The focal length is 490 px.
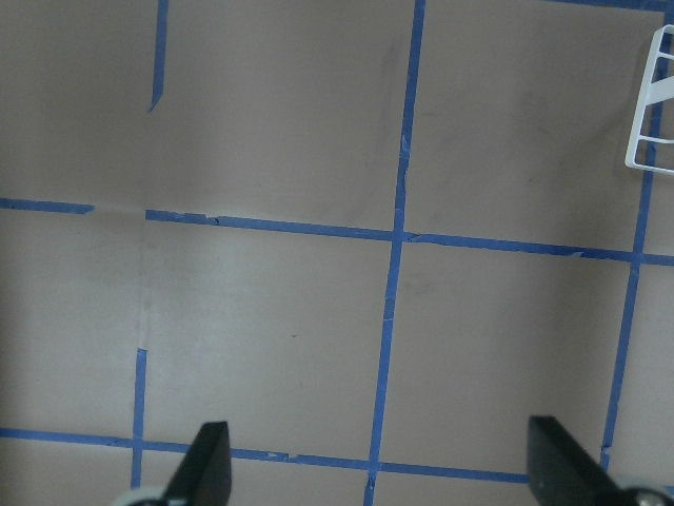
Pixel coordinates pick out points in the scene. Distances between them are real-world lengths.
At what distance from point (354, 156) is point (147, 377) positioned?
307mm

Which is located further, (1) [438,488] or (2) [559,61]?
(1) [438,488]

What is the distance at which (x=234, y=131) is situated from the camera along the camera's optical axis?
476mm

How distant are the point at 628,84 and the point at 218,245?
16.77 inches

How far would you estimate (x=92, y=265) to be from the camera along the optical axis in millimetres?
491

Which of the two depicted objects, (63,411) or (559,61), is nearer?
(559,61)

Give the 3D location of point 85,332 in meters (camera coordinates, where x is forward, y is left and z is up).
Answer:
(0.498, 0.258, -0.081)

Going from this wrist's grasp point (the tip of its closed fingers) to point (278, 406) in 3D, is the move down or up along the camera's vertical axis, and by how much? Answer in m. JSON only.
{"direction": "down", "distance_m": 0.100}

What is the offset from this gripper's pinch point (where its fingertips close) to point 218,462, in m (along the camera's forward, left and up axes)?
(-0.028, 0.044, 0.001)

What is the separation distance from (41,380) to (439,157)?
0.463 meters

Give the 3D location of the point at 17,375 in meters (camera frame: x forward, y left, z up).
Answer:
(0.503, 0.332, -0.127)

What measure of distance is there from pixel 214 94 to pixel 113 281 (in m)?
0.212

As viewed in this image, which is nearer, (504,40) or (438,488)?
(504,40)

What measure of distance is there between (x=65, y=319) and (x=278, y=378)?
0.224 m

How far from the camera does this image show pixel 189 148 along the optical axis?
0.478 metres

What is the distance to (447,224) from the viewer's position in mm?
483

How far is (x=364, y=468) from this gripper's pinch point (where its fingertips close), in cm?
38.8

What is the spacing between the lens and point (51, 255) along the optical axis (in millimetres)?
490

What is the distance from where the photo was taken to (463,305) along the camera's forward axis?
491 millimetres

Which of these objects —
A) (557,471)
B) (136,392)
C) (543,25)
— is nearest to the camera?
(557,471)

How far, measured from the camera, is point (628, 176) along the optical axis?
47.6cm

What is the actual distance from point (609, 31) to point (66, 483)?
0.711 m

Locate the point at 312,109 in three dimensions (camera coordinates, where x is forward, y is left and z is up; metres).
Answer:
(0.473, 0.026, 0.139)

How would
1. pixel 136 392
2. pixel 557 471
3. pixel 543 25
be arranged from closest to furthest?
pixel 557 471
pixel 543 25
pixel 136 392

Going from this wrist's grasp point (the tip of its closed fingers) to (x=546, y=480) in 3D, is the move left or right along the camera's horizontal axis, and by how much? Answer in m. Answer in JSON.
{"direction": "right", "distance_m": 0.044}

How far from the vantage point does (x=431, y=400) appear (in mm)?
501

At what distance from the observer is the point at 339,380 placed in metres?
0.500
